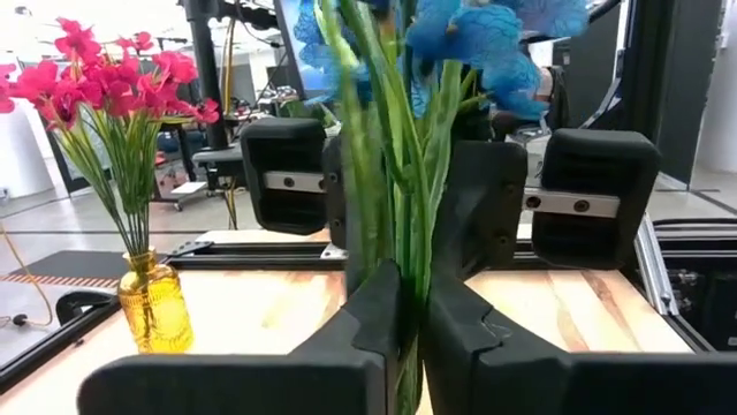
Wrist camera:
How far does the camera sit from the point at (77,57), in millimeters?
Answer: Approximately 318 millimeters.
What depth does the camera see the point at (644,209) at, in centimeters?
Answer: Roughly 15.4 centimeters from the viewpoint.
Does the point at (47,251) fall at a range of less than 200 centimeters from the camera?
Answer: no
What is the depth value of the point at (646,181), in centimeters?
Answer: 14.8 centimeters.
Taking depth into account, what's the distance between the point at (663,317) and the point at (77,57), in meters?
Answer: Close to 0.649 meters.
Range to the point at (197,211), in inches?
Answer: About 149.0 inches.
